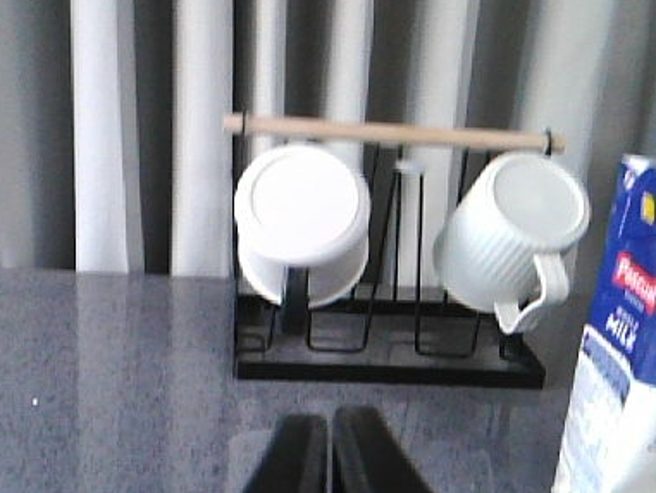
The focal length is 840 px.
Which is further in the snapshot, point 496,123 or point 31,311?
point 496,123

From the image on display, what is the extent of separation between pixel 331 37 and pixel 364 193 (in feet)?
0.722

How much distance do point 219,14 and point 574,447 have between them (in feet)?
1.437

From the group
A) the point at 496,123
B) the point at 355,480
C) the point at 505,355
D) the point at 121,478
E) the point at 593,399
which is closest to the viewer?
the point at 355,480

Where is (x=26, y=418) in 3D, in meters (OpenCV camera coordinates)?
(-0.183, 0.104, 0.519)

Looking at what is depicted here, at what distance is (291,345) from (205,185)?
185mm

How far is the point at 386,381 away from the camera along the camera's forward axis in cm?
58.9

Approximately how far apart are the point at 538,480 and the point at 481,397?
9.8 centimetres

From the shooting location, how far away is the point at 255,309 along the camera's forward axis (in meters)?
0.690

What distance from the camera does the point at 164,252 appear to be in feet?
2.564

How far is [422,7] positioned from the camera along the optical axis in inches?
27.58

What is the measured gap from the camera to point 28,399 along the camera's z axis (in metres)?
0.539

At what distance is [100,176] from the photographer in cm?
73.0

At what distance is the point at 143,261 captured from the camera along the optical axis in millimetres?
772

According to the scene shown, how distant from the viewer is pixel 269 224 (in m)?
0.524

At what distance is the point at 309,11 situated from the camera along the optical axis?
0.710 meters

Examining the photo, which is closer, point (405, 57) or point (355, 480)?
point (355, 480)

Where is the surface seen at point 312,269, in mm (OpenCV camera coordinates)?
(-10, 15, 533)

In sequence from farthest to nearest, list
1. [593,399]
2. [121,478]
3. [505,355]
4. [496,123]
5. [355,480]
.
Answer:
[496,123] → [505,355] → [121,478] → [593,399] → [355,480]

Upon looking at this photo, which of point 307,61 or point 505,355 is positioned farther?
point 307,61

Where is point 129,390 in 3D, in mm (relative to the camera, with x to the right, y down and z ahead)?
(-130, 94, 556)

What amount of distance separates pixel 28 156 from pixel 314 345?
30.8 cm

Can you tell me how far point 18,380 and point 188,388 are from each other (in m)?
0.111
